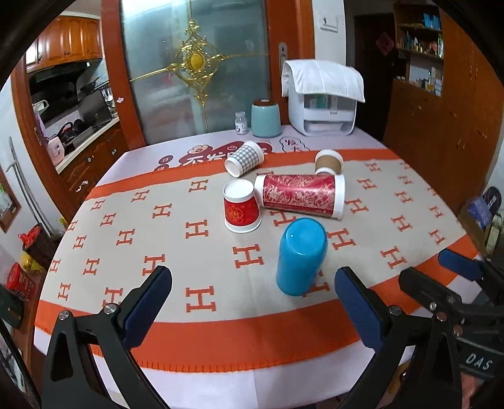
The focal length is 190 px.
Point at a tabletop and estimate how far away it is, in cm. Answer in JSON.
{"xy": [195, 333], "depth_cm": 22.7}
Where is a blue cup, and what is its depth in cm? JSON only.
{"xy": [301, 256], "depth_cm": 20.6}
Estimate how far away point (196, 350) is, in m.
0.21
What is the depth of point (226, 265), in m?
0.31
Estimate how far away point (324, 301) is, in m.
0.25
